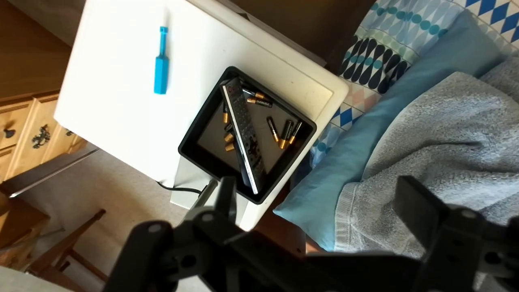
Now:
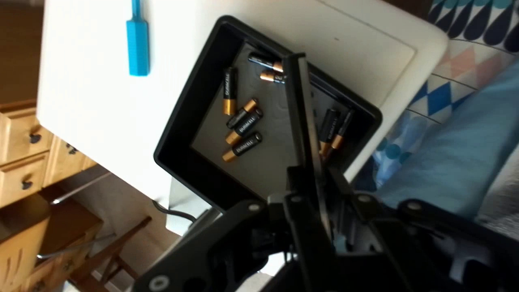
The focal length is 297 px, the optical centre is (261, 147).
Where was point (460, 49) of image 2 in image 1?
[356, 89]
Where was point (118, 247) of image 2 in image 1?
[72, 240]
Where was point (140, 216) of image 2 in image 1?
[94, 209]
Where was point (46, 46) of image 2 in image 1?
[76, 66]
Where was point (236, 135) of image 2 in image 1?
[231, 136]
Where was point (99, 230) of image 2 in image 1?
[44, 226]
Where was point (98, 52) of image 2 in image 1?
[125, 74]
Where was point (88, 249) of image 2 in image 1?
[31, 246]
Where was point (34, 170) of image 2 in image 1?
[1, 164]
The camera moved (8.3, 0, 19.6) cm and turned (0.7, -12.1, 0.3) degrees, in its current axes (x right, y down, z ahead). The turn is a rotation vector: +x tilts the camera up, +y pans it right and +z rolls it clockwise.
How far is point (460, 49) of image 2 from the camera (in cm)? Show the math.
Same point in image 1: (356, 89)
Lens distortion: small
Corrected for the turn = (356, 89) rotated by (-0.7, 12.1, -0.3) degrees = (431, 87)
Parallax in y = 87 - 49 = 38 px
Pixels from centre = 87 - 147 = -60 px
Depth = (focal length * move down - pixels from centre * move ahead) / parallax = (297 * 0 - (-60) * 19.6) / 38 = (0 - (-1176)) / 38 = 1176 / 38 = 30.9 cm
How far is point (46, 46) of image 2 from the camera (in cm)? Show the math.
Same point in image 1: (76, 66)
Lens distortion: small
Corrected for the turn = (76, 66) rotated by (-0.7, 12.1, -0.3) degrees = (154, 78)
Parallax in x = 154 - 46 = 108 px
Pixels from centre = 154 - 261 = -107 px
Depth = (focal length * move right - pixels from centre * move ahead) / parallax = (297 * 8.3 - (-107) * 19.6) / 108 = (2465.1 - (-2097.2)) / 108 = 4562.3 / 108 = 42.2 cm
